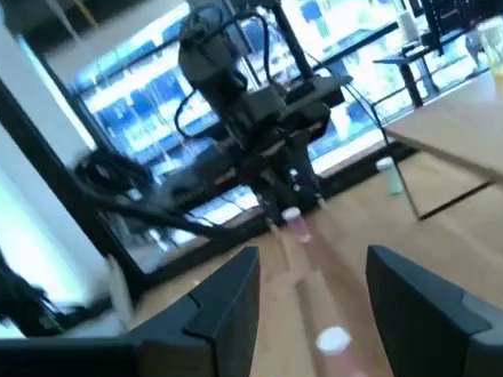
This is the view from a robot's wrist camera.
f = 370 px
**Question:** Gripper-to-pink bottle at (334, 339) alignment offset, please.
**Answer:** right by 3.2 cm, down by 17.2 cm

**Question:** The pink bottle at (334, 339): how far in front of the fingers, along the direction the hand points?
**Answer:** about 16.0 cm

